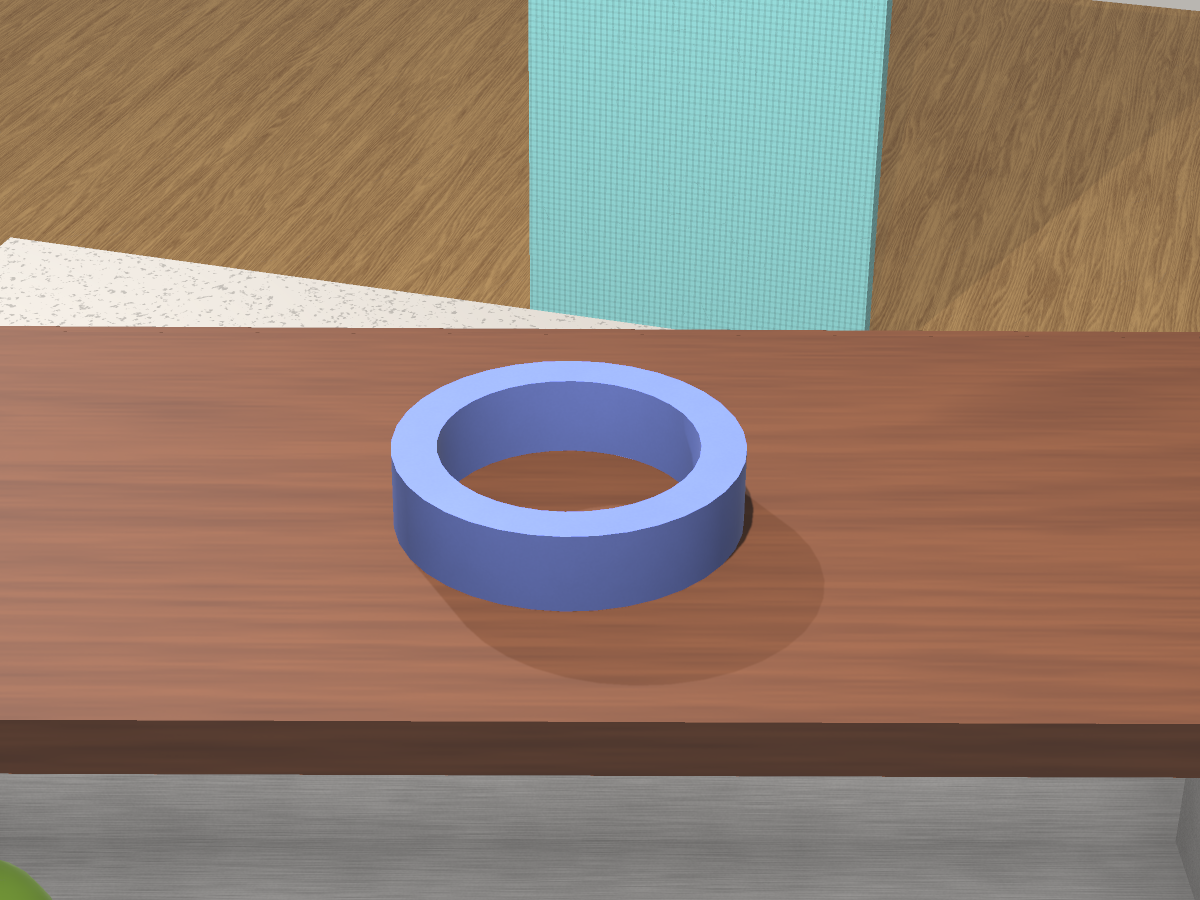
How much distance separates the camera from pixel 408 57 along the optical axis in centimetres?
440.8

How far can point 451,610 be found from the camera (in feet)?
2.240

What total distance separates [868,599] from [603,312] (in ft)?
9.054

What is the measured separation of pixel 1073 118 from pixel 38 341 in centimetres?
354.6

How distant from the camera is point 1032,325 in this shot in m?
3.515

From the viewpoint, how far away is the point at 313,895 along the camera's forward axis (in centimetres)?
75.6

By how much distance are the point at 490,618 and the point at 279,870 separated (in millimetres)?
139

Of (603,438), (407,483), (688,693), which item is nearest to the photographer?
(688,693)

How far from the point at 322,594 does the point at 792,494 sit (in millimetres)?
145

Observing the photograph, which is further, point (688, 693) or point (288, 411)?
point (288, 411)

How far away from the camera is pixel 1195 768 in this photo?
2.122 ft

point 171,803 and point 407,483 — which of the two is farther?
point 171,803

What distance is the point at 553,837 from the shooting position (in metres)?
0.780

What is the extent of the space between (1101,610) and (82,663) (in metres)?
0.277

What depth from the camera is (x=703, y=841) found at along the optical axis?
78.0 centimetres

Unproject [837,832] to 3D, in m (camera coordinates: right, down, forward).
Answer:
(0.074, 0.120, 0.780)

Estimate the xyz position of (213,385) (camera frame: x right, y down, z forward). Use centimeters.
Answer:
(-12.3, -2.1, 79.4)

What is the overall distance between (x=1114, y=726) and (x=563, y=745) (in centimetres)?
14.2

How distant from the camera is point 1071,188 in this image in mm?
3934

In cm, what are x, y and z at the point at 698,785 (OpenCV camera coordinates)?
(3.0, 10.4, 77.0)

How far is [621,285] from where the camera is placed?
3410 mm

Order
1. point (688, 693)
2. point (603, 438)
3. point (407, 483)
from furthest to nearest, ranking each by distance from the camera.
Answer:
point (603, 438) → point (407, 483) → point (688, 693)
